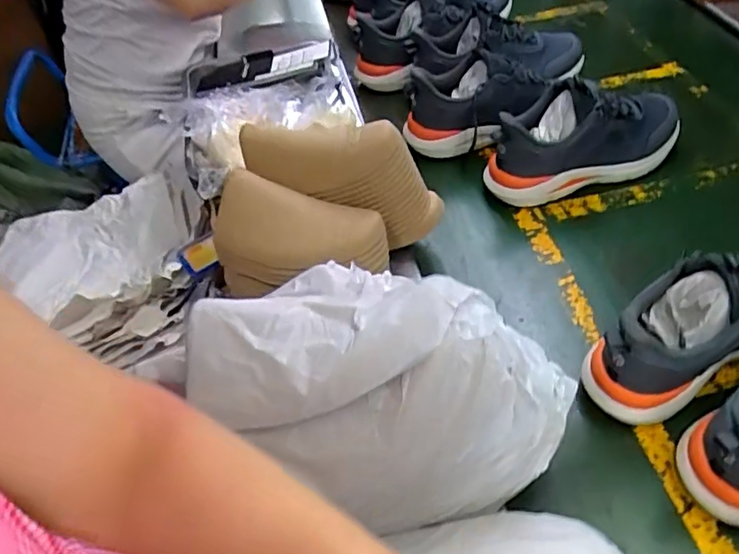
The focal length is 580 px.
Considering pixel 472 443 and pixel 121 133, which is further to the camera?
pixel 121 133

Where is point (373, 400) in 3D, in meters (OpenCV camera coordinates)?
(0.004, 0.086, 0.407)

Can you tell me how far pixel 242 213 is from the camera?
651 mm

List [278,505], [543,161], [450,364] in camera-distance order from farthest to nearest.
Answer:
1. [543,161]
2. [450,364]
3. [278,505]

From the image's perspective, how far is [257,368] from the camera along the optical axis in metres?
0.410

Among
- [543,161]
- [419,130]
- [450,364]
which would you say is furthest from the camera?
[419,130]

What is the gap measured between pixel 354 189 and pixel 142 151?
70.5cm

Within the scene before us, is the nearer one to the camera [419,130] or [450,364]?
[450,364]

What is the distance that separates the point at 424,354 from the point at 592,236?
0.485m

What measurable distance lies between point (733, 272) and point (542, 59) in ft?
2.198

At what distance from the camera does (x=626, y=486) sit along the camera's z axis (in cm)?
58.4

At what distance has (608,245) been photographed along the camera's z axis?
30.62 inches

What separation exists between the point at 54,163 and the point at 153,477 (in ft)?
4.240

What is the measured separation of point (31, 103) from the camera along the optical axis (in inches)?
68.87

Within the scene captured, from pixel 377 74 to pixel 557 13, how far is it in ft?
1.695

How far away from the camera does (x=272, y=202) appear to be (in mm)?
663

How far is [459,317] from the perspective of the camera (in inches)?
16.68

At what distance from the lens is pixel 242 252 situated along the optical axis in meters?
0.655

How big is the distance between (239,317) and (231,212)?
0.816 ft

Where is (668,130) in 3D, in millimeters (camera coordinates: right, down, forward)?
(469, -230, 858)

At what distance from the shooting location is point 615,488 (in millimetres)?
590

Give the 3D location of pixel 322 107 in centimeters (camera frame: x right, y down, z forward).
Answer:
(-6.9, -25.7, 88.2)
